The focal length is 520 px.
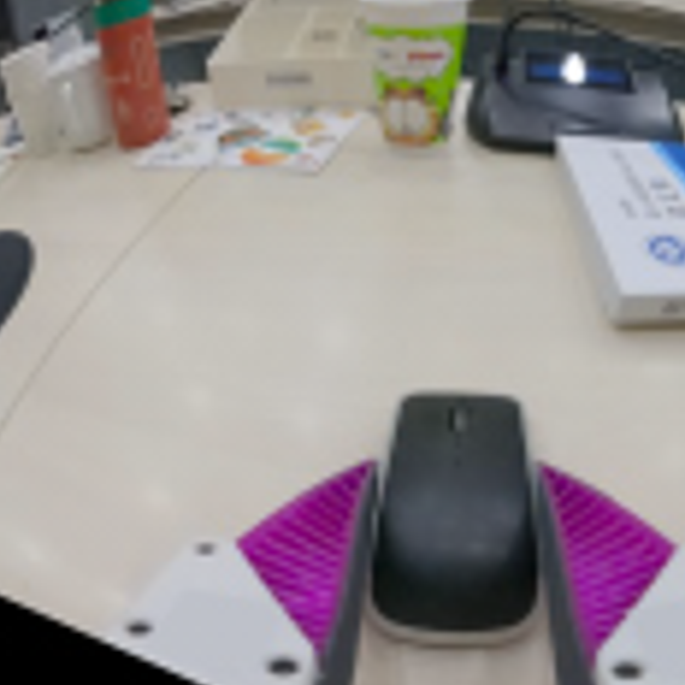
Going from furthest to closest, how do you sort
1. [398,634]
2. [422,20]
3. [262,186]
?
[262,186] > [422,20] > [398,634]

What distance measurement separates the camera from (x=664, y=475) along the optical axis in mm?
185

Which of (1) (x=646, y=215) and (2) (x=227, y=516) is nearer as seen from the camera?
(2) (x=227, y=516)

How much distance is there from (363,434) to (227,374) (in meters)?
0.08

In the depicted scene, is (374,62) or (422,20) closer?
(422,20)

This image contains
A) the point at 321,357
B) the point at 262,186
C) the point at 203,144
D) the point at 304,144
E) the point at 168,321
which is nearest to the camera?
the point at 321,357

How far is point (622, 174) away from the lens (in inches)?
12.45

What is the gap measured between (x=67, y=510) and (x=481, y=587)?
0.620 ft

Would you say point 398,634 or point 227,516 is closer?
point 398,634

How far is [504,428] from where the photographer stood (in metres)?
0.18

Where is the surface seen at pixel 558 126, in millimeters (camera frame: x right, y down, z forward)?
(178, -182, 382)

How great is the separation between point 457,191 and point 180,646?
35.2cm

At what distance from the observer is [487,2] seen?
1.21m

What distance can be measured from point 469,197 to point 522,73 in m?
0.17

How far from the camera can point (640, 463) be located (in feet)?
0.63

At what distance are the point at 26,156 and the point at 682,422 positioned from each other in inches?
29.76

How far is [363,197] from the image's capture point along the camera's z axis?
1.222ft

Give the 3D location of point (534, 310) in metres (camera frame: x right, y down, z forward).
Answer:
(0.104, -0.017, 0.268)

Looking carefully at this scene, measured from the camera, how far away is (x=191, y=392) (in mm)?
257

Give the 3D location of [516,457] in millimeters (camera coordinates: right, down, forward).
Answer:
(57, 40, 165)

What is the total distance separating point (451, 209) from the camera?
34.8 centimetres

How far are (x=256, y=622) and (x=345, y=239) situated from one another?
278 mm

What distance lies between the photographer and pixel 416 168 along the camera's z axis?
397 millimetres
